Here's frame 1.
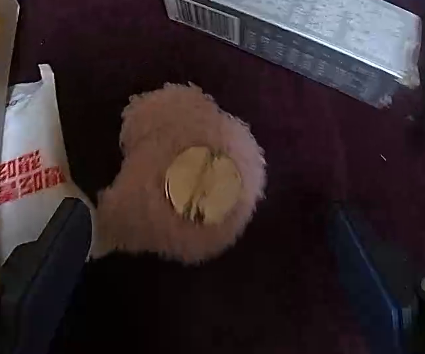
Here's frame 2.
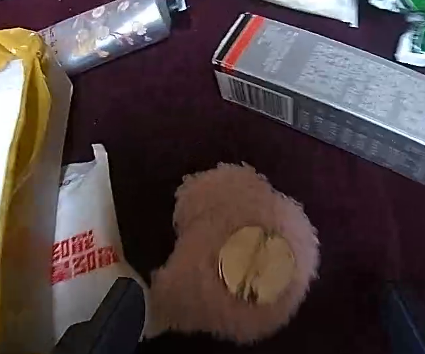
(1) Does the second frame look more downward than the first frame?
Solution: no
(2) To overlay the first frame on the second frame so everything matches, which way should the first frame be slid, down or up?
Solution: down
